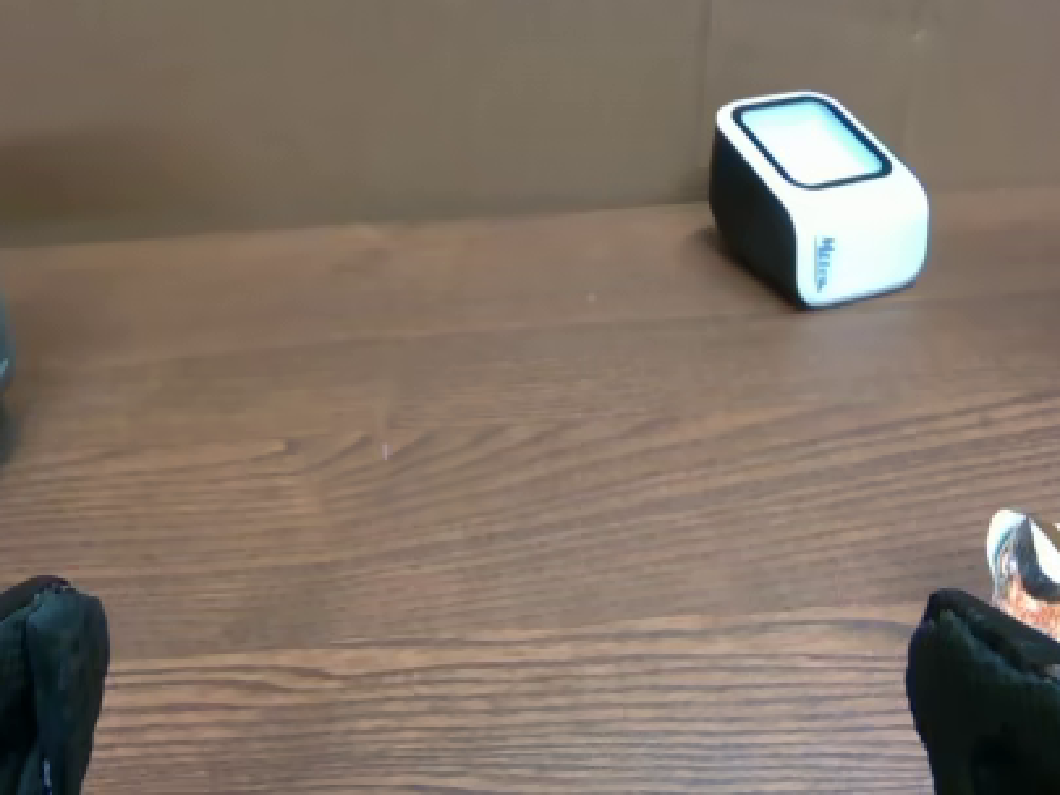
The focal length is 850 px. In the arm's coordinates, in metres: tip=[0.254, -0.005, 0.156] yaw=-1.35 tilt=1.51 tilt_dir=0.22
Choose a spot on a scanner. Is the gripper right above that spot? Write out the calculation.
Scanner: at (823, 194)
Where the gripper would land: below the image
Gap right in the image ~ 0.175 m
Gap up in the image ~ 0.376 m
Image right, in the arm's axes = (cos(yaw), sin(yaw)) = (cos(-1.35), sin(-1.35)) = (0.219, -0.976)
Image up, in the arm's axes = (-sin(yaw), cos(yaw)) = (0.976, 0.219)
Move = gap right * image right + gap up * image up = 0.175 * (0.219, -0.976) + 0.376 * (0.976, 0.219) = (0.405, -0.088) m
Target = tip + move = (0.254, -0.005) + (0.405, -0.088) = (0.659, -0.093) m
Length of the move = sqrt(0.405**2 + (-0.088)**2) = 0.414 m
Lined up (within 0.02 m)? 0.414 >= 0.02, so no
